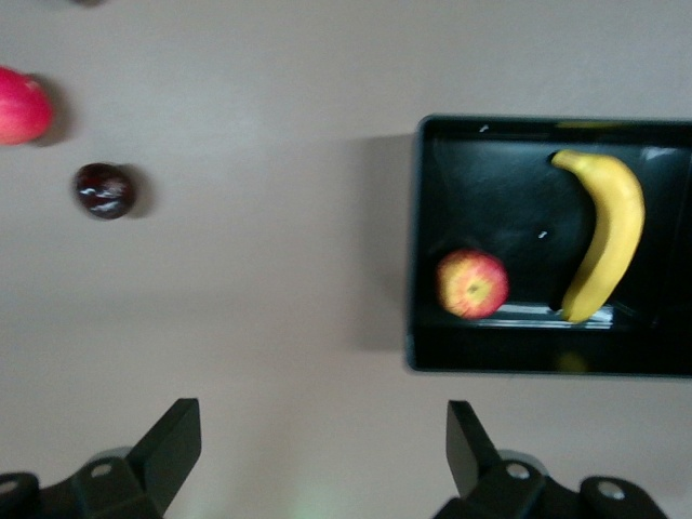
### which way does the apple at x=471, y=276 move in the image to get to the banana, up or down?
up

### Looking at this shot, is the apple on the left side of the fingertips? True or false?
false

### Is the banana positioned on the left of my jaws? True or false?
false

